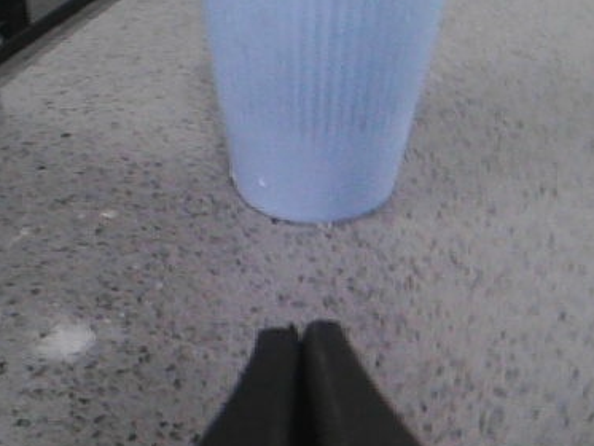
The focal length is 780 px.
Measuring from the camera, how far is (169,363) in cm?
20.0

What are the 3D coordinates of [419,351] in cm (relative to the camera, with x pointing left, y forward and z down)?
(-3.2, 20.6, 3.3)

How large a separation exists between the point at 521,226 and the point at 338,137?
2.76 inches

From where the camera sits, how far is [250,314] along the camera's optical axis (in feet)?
0.71

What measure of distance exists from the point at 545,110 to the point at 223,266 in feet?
0.52

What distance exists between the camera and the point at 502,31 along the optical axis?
0.38 m

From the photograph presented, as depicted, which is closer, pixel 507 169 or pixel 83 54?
pixel 507 169

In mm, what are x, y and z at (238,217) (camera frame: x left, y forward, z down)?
(19, 251, -2)

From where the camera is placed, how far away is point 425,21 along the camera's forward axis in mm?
209

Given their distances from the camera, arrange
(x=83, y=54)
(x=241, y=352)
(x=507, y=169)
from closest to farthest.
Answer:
1. (x=241, y=352)
2. (x=507, y=169)
3. (x=83, y=54)

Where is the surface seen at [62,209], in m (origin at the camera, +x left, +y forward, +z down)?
(0.075, 0.252, -0.004)

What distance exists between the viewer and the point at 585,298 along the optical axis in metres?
0.22

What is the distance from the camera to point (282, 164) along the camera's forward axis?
0.772 ft

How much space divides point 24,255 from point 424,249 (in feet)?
0.39

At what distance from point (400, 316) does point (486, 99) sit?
138 millimetres

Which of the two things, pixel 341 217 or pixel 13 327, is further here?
pixel 341 217

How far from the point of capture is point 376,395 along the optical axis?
0.283 ft

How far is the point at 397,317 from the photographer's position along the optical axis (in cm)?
21.6

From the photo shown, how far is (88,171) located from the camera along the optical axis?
0.27 m

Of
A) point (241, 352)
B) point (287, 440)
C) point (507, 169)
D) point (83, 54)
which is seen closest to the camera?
point (287, 440)

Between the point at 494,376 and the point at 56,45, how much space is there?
0.817 feet

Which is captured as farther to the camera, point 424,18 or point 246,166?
point 246,166

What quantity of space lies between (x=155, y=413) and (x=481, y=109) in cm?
18.9
